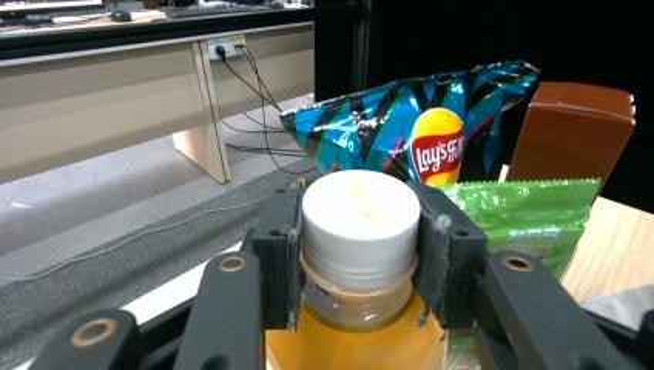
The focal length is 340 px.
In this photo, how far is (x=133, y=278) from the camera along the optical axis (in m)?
1.196

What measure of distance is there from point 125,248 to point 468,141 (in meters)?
1.421

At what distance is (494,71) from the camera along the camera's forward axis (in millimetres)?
224

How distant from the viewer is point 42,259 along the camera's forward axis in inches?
49.45

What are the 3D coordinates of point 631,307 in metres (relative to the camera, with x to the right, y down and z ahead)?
(0.274, 0.110, 0.299)

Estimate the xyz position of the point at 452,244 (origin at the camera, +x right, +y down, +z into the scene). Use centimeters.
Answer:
(2.8, 1.3, 7.5)

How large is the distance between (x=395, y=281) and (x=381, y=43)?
1313 millimetres

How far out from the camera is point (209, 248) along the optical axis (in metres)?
1.317

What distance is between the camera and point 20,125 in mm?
1047

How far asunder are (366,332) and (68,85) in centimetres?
136.9

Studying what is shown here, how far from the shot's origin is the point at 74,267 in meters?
1.229

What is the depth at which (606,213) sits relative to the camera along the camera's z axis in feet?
1.346

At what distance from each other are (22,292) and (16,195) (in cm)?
71.5

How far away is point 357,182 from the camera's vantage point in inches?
4.09

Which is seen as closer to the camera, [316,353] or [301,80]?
[316,353]

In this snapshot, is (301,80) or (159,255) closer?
(159,255)

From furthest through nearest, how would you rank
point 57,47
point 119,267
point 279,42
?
point 279,42 → point 119,267 → point 57,47
